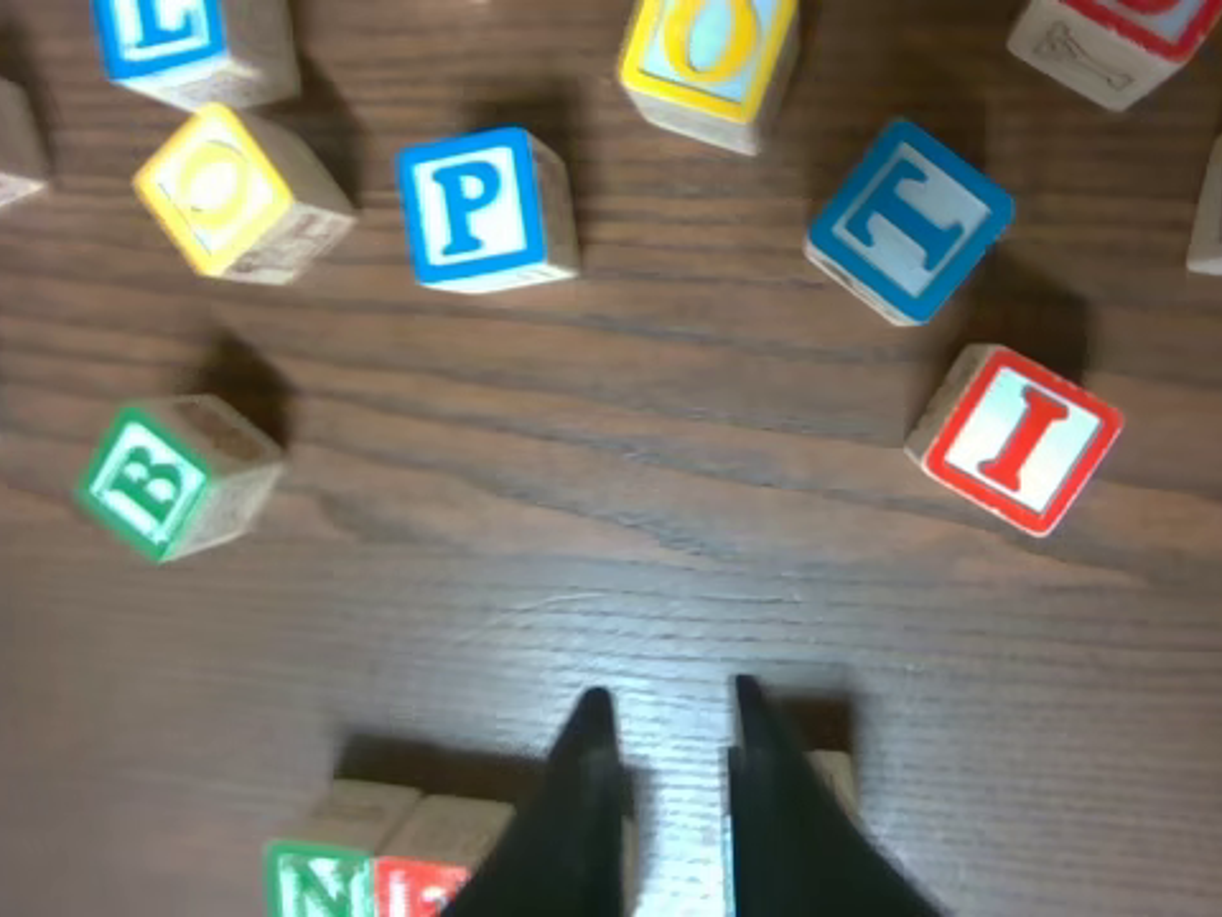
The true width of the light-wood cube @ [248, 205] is 39 millimeters.
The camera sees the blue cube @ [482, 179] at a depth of 177 millimeters.
